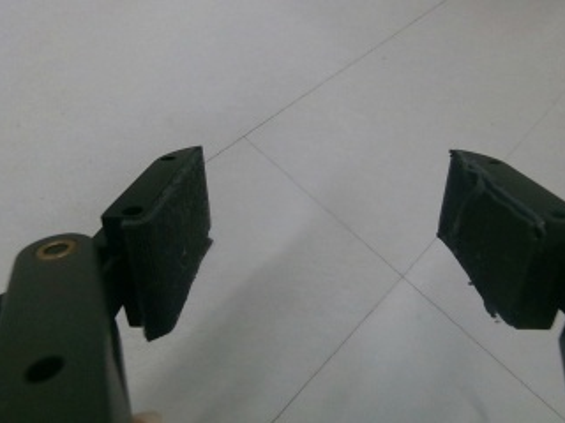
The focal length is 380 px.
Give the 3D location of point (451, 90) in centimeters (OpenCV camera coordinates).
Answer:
(9.0, -6.4, 19.9)

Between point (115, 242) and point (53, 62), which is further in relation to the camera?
point (53, 62)

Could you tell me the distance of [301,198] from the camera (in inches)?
6.42

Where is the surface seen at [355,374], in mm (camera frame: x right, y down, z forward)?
(25, 56, 129)

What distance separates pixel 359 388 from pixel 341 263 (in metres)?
0.045

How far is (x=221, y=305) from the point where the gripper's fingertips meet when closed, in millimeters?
59

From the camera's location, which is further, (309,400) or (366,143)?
(366,143)

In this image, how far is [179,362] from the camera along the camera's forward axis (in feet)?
0.425

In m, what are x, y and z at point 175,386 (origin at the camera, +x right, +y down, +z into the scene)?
(-0.035, 0.057, 0.126)

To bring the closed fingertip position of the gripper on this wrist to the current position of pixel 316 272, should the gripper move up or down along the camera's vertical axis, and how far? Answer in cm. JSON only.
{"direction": "down", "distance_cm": 2.8}

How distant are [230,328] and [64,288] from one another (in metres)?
0.076

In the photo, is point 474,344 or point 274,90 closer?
point 474,344

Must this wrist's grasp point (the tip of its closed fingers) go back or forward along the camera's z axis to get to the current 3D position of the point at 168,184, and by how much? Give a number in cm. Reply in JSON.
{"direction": "back", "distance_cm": 1.7}

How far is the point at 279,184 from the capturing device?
16.6cm

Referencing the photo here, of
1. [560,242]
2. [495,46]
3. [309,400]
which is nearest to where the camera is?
[560,242]

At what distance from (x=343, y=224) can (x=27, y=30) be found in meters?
0.192

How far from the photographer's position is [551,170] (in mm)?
176

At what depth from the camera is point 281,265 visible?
0.486 feet

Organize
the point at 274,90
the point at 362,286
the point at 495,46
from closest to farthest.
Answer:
1. the point at 362,286
2. the point at 274,90
3. the point at 495,46

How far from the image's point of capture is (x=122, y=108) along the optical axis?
7.17 inches

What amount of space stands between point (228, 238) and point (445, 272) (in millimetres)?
87

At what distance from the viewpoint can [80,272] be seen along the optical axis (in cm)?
7.2

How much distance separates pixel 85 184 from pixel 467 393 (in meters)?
0.165

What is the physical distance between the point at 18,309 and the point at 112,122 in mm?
132

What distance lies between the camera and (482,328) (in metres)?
0.138

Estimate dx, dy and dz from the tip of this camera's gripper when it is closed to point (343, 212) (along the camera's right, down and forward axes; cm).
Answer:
(1.6, 0.5, 5.3)

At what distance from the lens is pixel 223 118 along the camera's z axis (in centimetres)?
18.2
